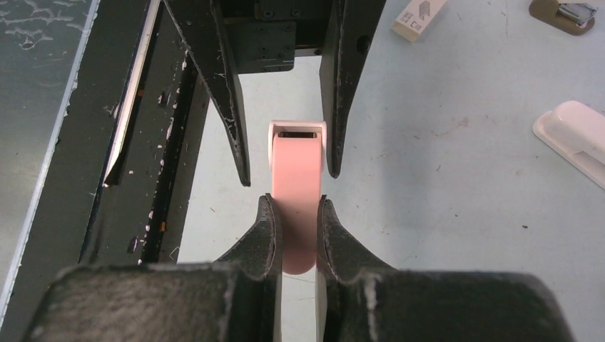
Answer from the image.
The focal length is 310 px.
What depth would a depth sensor at the camera report for the spot at pixel (x=404, y=246) in centimetres?
28.9 cm
depth from camera for the spot at pixel (x=61, y=155)
Answer in centimetres.
31.8 cm
Does the spot at pixel (x=456, y=65) lie beyond 20 cm of the camera? (yes/no)
Yes
camera to the spot at pixel (x=449, y=73) longer than camera to the spot at pixel (x=276, y=231)? (yes/no)
Yes
How far is it from the spot at pixel (x=404, y=246) over to the spot at pixel (x=456, y=65) in centimetres?
19.9 cm
How far away from the viewer does the spot at pixel (x=115, y=251) sit in centimetres?
29.8 cm
What depth does the camera see the spot at pixel (x=340, y=148) at in centimetres?
18.1 cm
How distant is the spot at pixel (x=449, y=73) from the spot at pixel (x=276, y=231) in centimetres?
30.2 cm
